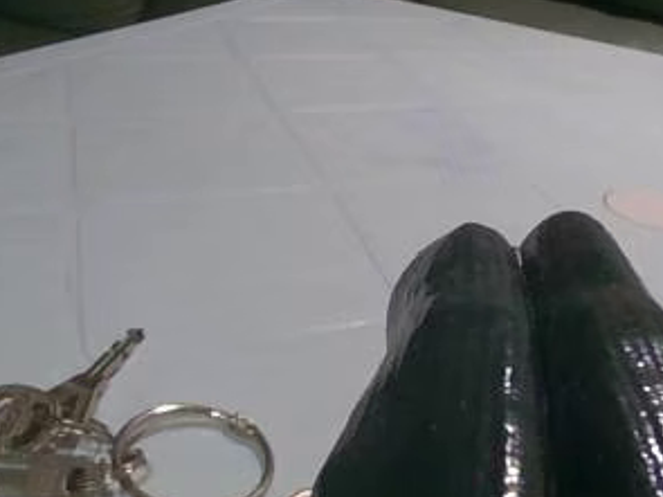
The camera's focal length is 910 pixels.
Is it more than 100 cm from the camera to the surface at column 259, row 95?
No
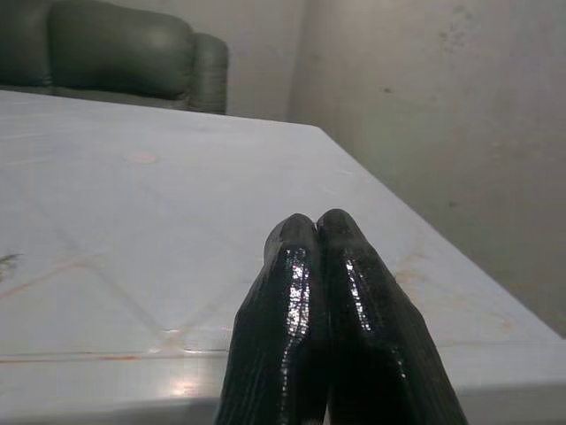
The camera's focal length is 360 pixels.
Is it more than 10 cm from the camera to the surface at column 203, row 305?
Yes
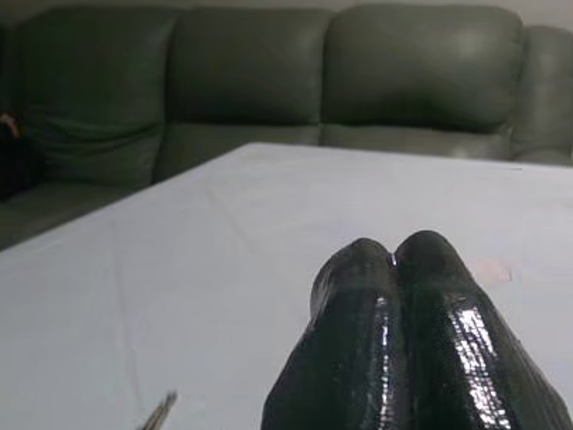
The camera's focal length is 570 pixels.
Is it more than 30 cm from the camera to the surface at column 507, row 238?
Yes
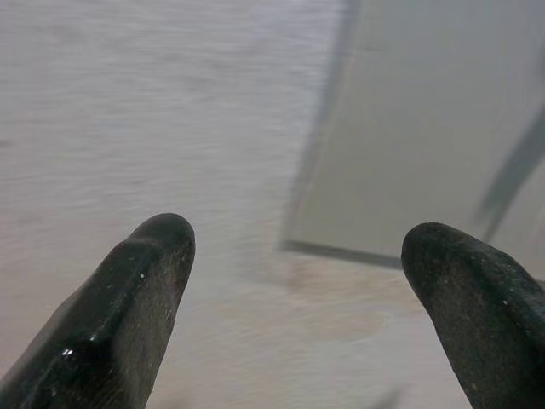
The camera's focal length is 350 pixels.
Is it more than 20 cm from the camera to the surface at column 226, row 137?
No
